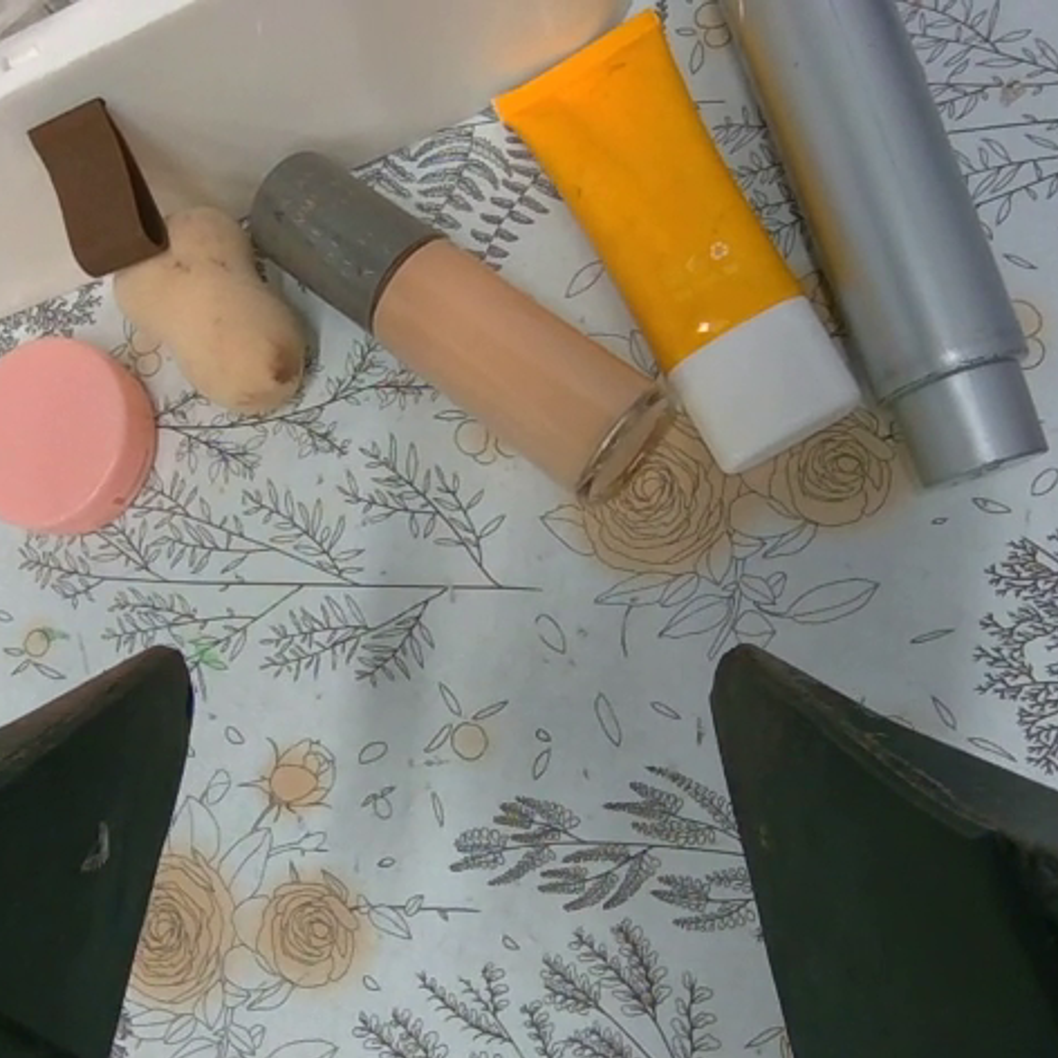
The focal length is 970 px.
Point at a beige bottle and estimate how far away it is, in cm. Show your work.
Location: (568, 404)
Edges: (417, 370), (488, 269)
Apparent size = √((488 − 417)² + (370 − 269)²) = 123 px
Physical size ≈ 2.9 cm
Distance from the camera = focal length × physical size / apparent size = 970 × 2.9 / 123 = 22.9 cm
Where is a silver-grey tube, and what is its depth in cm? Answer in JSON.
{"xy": [839, 77], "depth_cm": 20.8}
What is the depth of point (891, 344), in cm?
20.3
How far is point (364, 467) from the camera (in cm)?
25.8
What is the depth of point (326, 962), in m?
0.244
